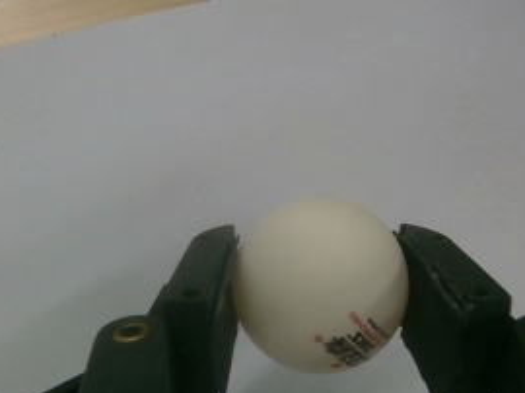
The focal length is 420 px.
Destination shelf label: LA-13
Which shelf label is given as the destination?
The destination shelf label is LA-13.

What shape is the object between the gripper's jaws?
It is round, like a sphere.

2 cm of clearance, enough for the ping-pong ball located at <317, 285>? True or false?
false

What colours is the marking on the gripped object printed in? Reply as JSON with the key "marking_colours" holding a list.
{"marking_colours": ["black", "red"]}

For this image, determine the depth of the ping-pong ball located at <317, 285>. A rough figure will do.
about 7 cm

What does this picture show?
A dark two-fingered gripper holds an off-white ball with printed markings above a plain grey surface.

